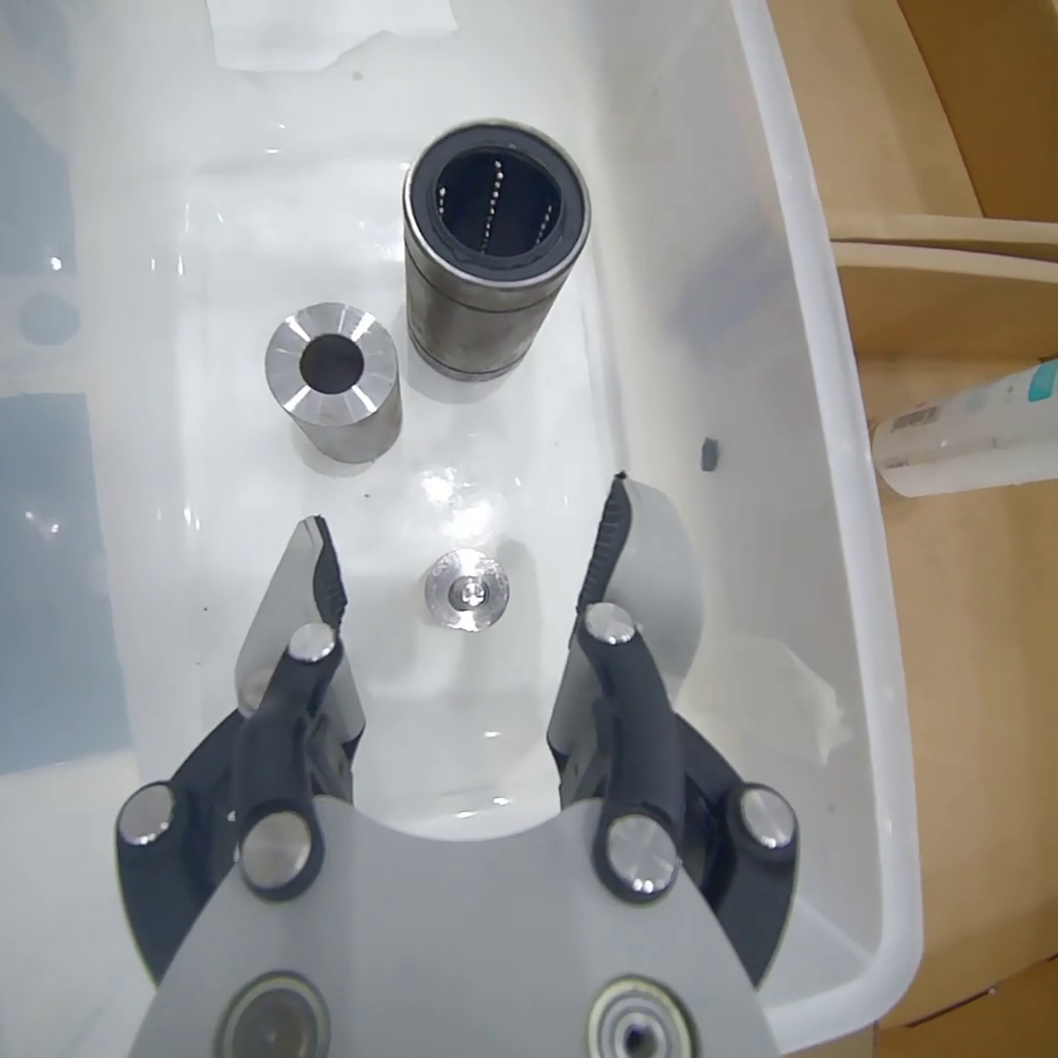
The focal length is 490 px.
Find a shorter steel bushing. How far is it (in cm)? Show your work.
Pixel: (336, 380)
Endpoints: (271, 390), (398, 376)
Size in the image = sqrt((398 - 271)**2 + (390 - 376)**2) = 128 px
Real size ~ 3.6 cm
Depth = focal length * real size / size in the image = 490 * 3.6 / 128 = 13.8 cm
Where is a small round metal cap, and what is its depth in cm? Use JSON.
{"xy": [467, 592], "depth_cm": 18.4}
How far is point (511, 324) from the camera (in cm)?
14.8
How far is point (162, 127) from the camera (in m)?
0.17
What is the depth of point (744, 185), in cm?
11.9
